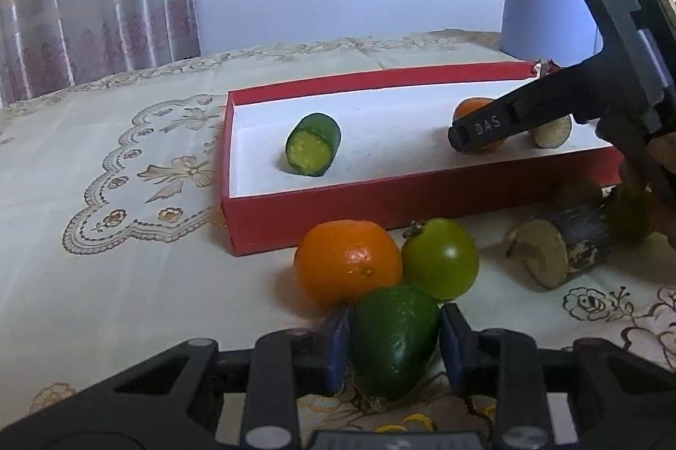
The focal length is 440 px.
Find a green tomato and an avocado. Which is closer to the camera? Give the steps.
Green tomato: pixel (440, 257), depth ≈ 17.8 cm
Avocado: pixel (393, 347), depth ≈ 12.7 cm
Depths: 12.7 < 17.8
Closer: avocado
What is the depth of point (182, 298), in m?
0.187
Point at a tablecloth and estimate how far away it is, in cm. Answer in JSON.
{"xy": [87, 210], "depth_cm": 25.1}
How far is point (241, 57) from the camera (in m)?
0.569
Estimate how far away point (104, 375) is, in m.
0.144
